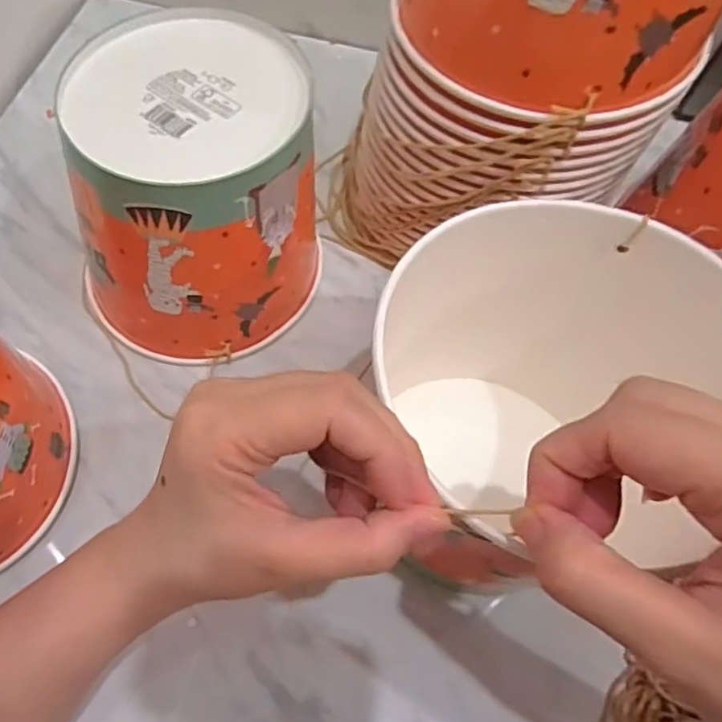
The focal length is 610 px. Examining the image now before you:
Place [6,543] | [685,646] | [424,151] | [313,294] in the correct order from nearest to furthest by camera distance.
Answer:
[685,646] < [6,543] < [424,151] < [313,294]

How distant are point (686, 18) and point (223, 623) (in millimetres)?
353

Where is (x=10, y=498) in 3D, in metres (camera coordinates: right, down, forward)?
(-0.180, 0.070, 0.276)

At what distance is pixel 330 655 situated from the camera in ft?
1.04

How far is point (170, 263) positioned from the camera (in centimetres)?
32.2

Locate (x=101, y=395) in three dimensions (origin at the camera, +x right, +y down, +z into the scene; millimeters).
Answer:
(-168, 22, 366)

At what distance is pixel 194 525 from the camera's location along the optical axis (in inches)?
7.92

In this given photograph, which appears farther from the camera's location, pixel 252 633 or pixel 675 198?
pixel 675 198

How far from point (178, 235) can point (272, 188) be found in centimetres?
5.3

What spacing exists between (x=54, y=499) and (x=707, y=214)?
38.1cm

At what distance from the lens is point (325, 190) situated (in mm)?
476

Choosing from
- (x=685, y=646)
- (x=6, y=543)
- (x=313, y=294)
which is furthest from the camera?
(x=313, y=294)

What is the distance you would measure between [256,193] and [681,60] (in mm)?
207

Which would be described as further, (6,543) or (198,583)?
(6,543)

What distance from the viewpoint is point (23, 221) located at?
0.42m

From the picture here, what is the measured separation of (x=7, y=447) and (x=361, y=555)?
18.3 centimetres

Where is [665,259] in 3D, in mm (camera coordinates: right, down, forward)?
(125, -41, 312)

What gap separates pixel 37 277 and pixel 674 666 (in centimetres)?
40.6

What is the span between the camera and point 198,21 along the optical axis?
0.36m

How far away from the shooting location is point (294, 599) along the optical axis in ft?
1.07

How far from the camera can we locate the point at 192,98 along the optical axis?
32.8 cm

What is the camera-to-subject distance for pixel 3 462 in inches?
10.40

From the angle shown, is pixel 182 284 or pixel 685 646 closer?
pixel 685 646
